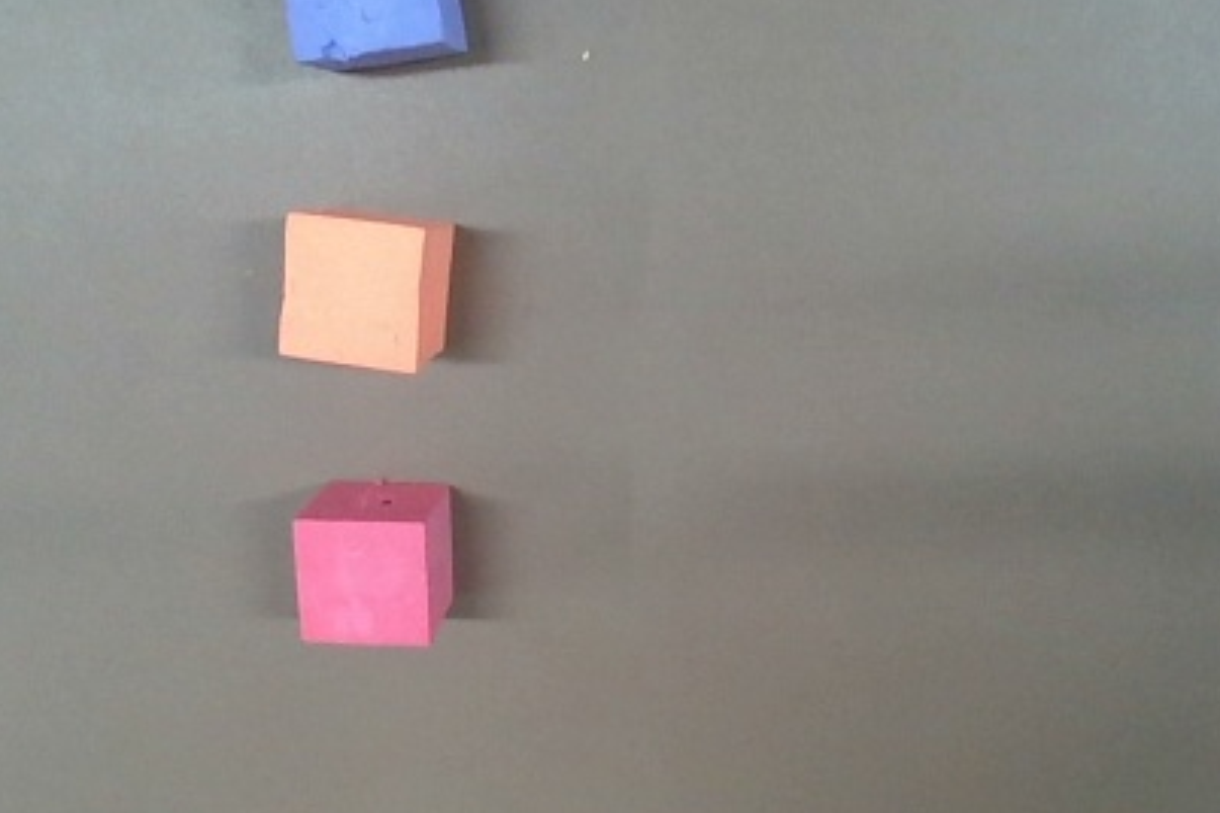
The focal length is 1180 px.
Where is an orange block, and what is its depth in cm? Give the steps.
Position in the image: (368, 277)
Endpoints: (358, 365), (371, 217)
Size in the image = sqrt((371 - 358)**2 + (365 - 217)**2) = 149 px
Real size ~ 6.1 cm
Distance from the camera = focal length * real size / size in the image = 1180 * 6.1 / 149 = 48.3 cm
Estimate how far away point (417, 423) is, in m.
0.563
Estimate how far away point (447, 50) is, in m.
0.488
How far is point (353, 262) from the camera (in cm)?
48.1
